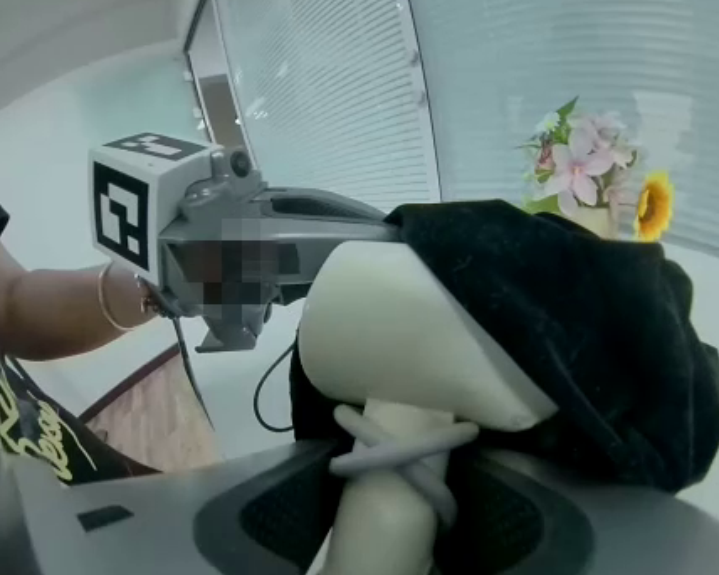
[request] So how far is the surface at (350, 182) from the surface at (368, 184) in millimetres?
[reply] Roughly 93 mm
[request] Tell me how far into the scene the surface at (350, 182) sits, measured from the camera. Answer in millimetres.
[reply] Roughly 854 mm
[request] What's the straight distance from the surface at (346, 300) over to the surface at (392, 337) in millimetres?
[reply] Roughly 20 mm
[request] Depth to the surface at (368, 184), please. Answer in millimetres.
[reply] Roughly 792 mm
